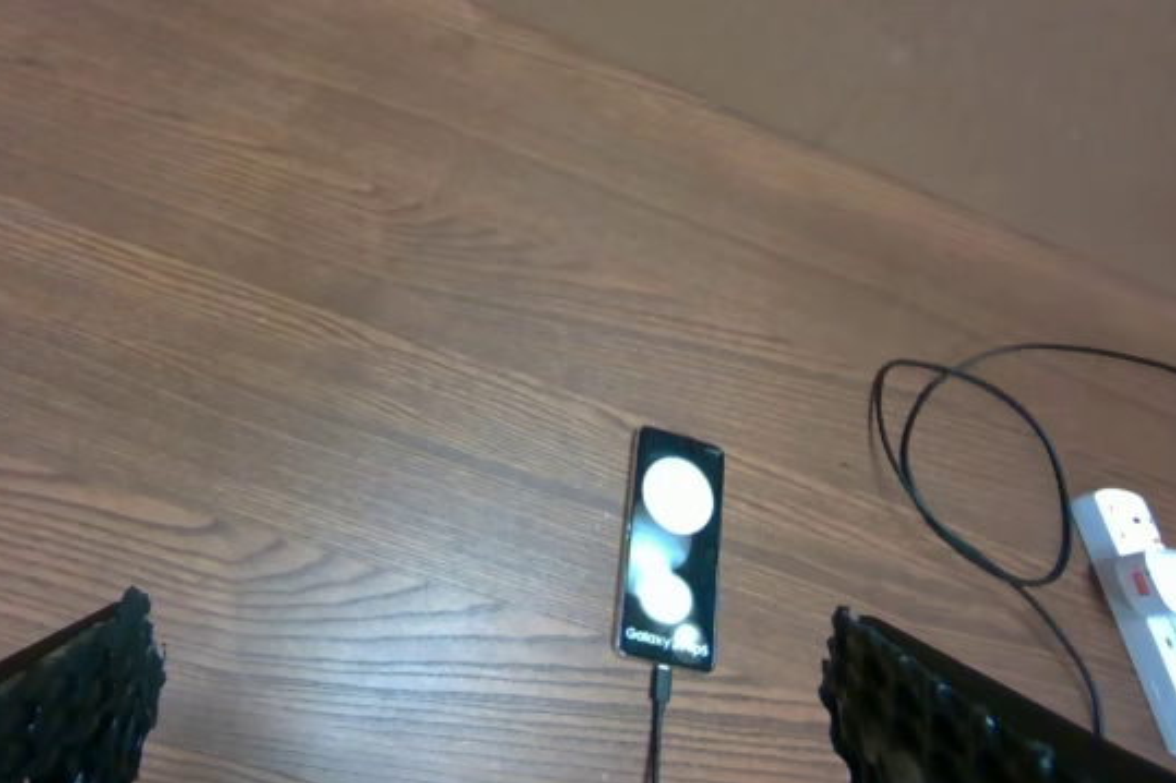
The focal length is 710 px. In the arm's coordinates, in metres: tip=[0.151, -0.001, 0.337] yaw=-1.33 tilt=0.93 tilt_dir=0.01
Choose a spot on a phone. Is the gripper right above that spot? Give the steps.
Phone: pixel (670, 550)
Spot straight below the gripper: (313, 702)
Error right in the image: about 0.229 m
Error up in the image: about 0.100 m
Image right, in the arm's axes = (cos(yaw), sin(yaw)) = (cos(-1.33), sin(-1.33)) = (0.238, -0.971)
Image up, in the arm's axes = (-sin(yaw), cos(yaw)) = (0.971, 0.238)
Move = error right * image right + error up * image up = 0.229 * (0.238, -0.971) + 0.100 * (0.971, 0.238) = (0.152, -0.199) m
Target = tip + move = (0.151, -0.001) + (0.152, -0.199) = (0.303, -0.200) m
Distance to move = sqrt(0.152^2 + (-0.199)^2) = 0.250 m
Lined up (within 0.02 m)? 0.250 >= 0.02, so no
